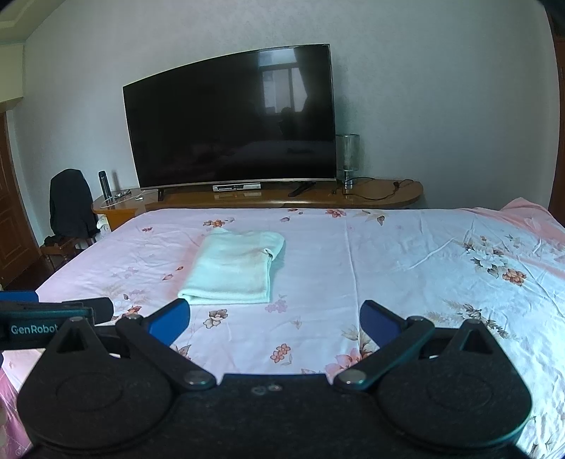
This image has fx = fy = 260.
Is pixel (182, 214) farther from the camera than pixel (268, 90), or is it the other way around?
A: pixel (268, 90)
B: pixel (182, 214)
A

Identify the one closer to the camera: pixel (468, 285) or pixel (324, 365).
A: pixel (468, 285)
B: pixel (324, 365)
B

What distance separates pixel (201, 212) from the camera?
A: 648.9 cm
B: 176.8 cm
C: 92.3 cm
D: 338.7 cm
C

